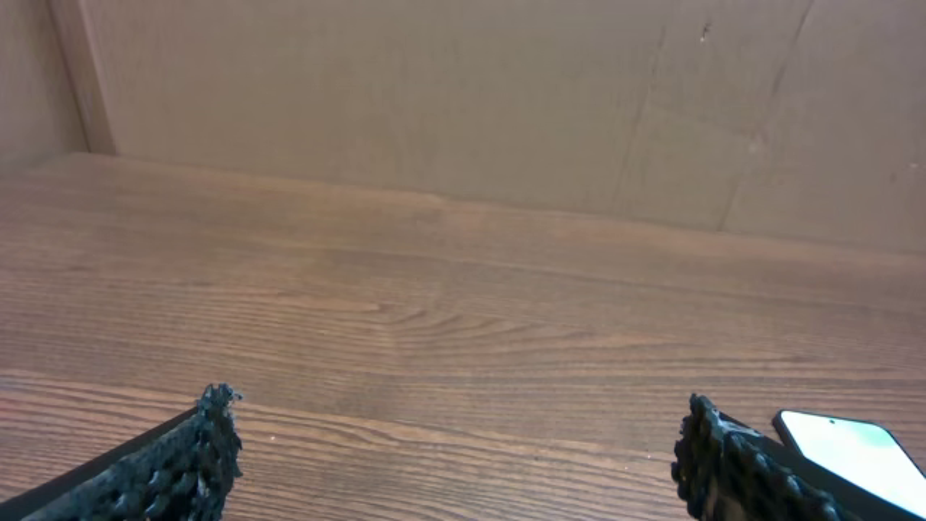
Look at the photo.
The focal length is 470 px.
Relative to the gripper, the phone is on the right.
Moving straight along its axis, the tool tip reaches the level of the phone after 15.9 cm.
